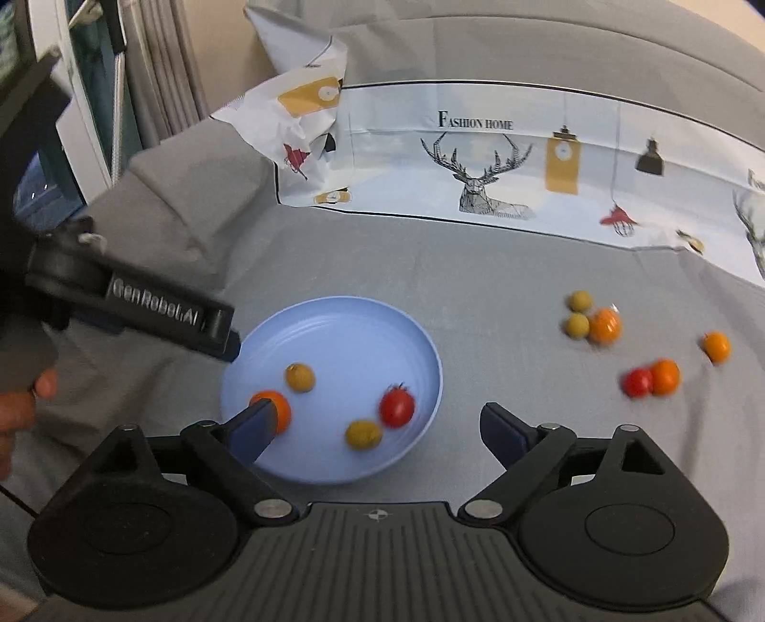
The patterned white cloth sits 22 inches from the camera.
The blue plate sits 14 inches from the camera.
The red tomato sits 11 inches from the camera.
